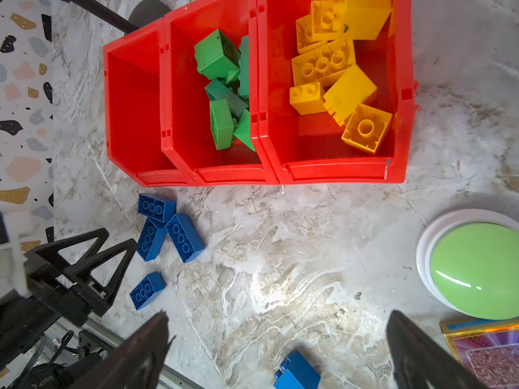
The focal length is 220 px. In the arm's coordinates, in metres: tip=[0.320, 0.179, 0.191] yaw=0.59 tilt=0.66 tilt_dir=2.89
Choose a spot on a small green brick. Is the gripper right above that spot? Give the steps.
Small green brick: at (221, 122)
Spot straight below the gripper: (347, 246)
Error right in the image ≈ -0.121 m
Error up in the image ≈ 0.129 m
Image right, in the arm's axes = (cos(yaw), sin(yaw)) = (cos(0.59), sin(0.59)) = (0.831, 0.556)
Image up, in the arm's axes = (-sin(yaw), cos(yaw)) = (-0.556, 0.831)
Move = error right * image right + error up * image up = -0.121 * (0.831, 0.556) + 0.129 * (-0.556, 0.831) = (-0.172, 0.040) m
New position = tip + move = (0.320, 0.179) + (-0.172, 0.040) = (0.148, 0.219) m
Length of the move = sqrt((-0.172)^2 + 0.040^2) = 0.177 m
Lined up (within 0.02 m)? 0.177 >= 0.02, so no
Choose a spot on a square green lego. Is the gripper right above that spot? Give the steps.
Square green lego: at (217, 55)
Spot straight below the gripper: (347, 246)
Error right in the image ≈ -0.132 m
Error up in the image ≈ 0.204 m
Image right, in the arm's axes = (cos(yaw), sin(yaw)) = (cos(0.59), sin(0.59)) = (0.831, 0.556)
Image up, in the arm's axes = (-sin(yaw), cos(yaw)) = (-0.556, 0.831)
Move = error right * image right + error up * image up = -0.132 * (0.831, 0.556) + 0.204 * (-0.556, 0.831) = (-0.223, 0.096) m
New position = tip + move = (0.320, 0.179) + (-0.223, 0.096) = (0.097, 0.275) m
Length of the move = sqrt((-0.223)^2 + 0.096^2) = 0.243 m
Lined up (within 0.02 m)? 0.243 >= 0.02, so no
